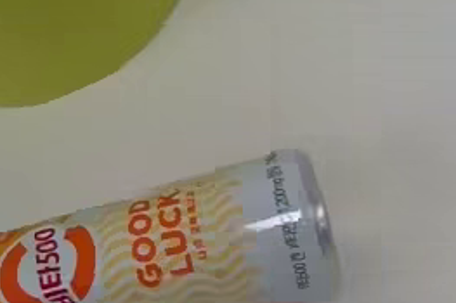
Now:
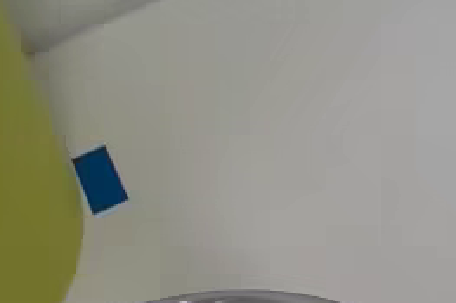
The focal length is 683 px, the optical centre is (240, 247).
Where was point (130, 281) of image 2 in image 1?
[221, 18]
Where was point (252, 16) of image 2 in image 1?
out of view
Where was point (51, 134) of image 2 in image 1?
out of view
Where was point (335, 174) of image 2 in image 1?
out of view
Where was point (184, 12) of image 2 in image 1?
out of view
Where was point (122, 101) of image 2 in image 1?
out of view
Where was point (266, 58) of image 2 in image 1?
out of view
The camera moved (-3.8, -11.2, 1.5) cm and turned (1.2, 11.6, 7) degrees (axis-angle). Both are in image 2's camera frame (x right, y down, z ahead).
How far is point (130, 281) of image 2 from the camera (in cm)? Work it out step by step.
Match in image 1: (221, 18)
Lens distortion: small
Without the rotation = (221, 18) rotated by (-1.2, -11.6, -7) degrees = (53, 40)
Shift in y = 40 − 281 = -241 px
Pixels from centre = 40 − 247 = -207 px
Depth = (focal length × move down − pixels from centre × move ahead) ÷ shift = (683 × (-11.2) − (-207) × 1.5) ÷ (-241) = (-7649.6 − (-310.5)) ÷ (-241) = -7339.1 ÷ (-241) = 30.5 cm
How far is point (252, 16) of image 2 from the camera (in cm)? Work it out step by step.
Match in image 1: out of view, so can't triangulate
Depth ≈ 36.5 cm
